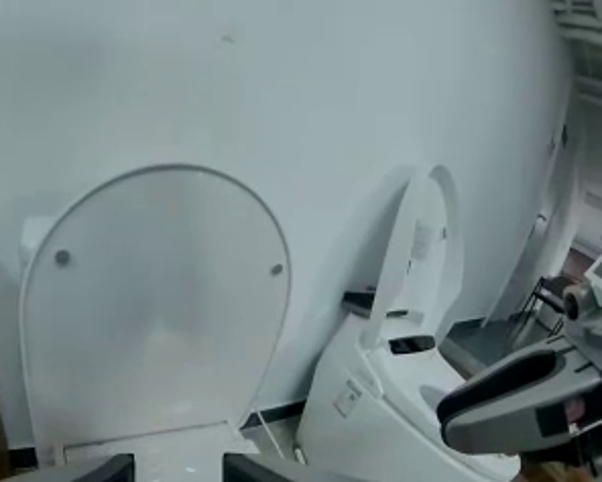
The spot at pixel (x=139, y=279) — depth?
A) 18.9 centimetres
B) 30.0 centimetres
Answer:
B
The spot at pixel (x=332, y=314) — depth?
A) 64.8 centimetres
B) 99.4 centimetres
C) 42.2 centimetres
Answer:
B
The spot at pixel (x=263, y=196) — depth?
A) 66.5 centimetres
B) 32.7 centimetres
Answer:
A
